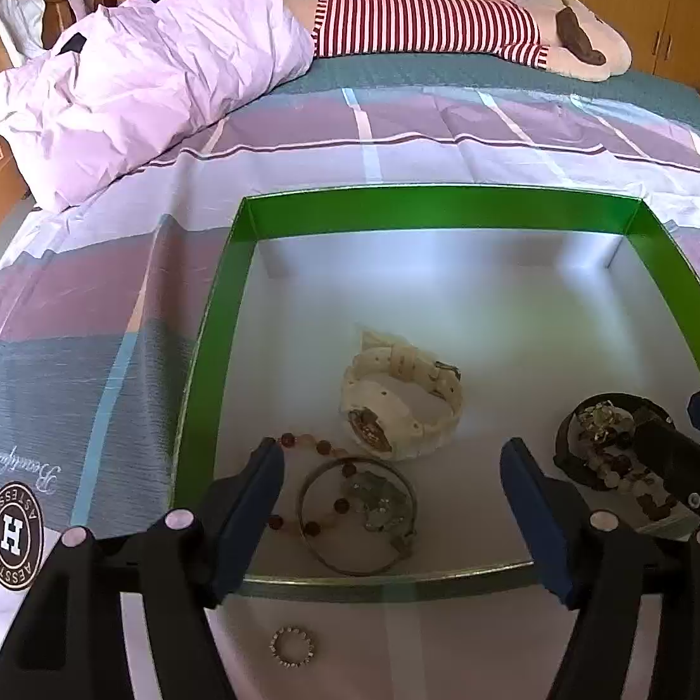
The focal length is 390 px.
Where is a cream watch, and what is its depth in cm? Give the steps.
Position in the image: (400, 406)
Endpoints: (343, 377), (456, 427)
Size in the image = √((456 − 343)² + (427 − 377)²) = 124 px
Real size ≈ 6.0 cm
Depth = focal length × real size ÷ size in the image = 390 × 6.0 ÷ 124 = 18.9 cm
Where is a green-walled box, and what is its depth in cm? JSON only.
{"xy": [213, 346], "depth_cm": 17.0}
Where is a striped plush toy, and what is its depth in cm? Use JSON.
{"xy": [453, 23], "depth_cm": 64.9}
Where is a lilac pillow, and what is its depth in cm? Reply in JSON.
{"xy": [149, 80], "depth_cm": 35.2}
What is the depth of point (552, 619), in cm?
14.6
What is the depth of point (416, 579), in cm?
10.4
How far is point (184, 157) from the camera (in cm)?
38.6
